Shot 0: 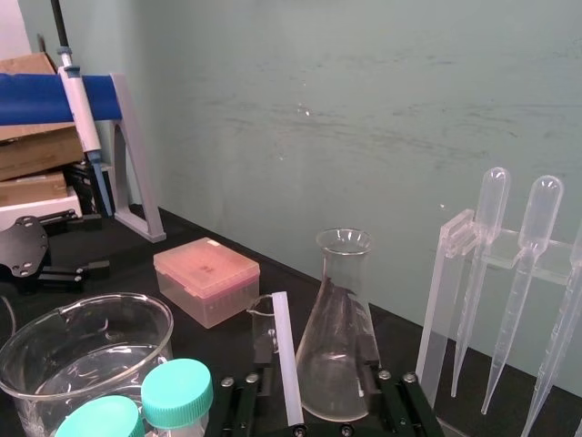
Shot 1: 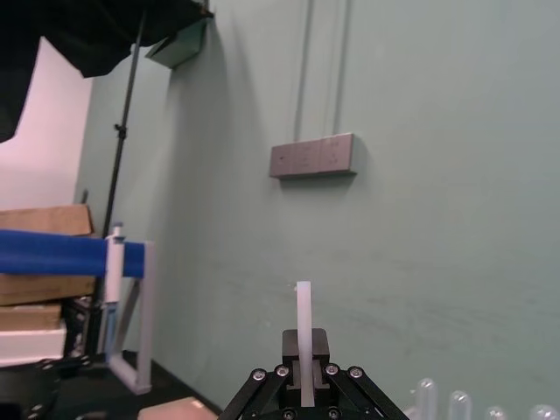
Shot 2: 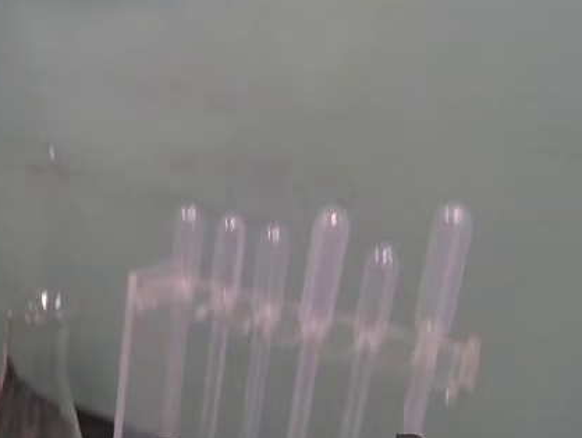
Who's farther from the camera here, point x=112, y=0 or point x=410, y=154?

point x=112, y=0

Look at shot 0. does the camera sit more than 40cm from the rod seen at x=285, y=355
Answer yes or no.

no

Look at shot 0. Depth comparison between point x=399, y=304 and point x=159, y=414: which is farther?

point x=399, y=304

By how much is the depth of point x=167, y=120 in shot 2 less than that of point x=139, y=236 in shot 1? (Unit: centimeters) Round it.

83cm

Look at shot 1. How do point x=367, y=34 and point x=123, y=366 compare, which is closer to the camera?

point x=123, y=366

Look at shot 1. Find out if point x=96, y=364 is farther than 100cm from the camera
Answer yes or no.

no

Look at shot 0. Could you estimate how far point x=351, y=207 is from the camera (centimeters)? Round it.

77cm

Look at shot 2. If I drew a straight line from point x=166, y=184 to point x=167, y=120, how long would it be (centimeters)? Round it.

8cm

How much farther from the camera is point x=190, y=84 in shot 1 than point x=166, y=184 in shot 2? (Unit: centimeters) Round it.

68cm

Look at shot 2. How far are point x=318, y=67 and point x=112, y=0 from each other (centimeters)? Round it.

31cm

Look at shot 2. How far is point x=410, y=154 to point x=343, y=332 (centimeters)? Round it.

42cm

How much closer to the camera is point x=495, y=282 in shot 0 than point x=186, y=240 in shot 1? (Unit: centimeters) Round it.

68cm

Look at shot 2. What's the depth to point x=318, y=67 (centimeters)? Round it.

65cm

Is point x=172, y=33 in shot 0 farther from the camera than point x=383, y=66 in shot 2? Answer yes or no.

yes

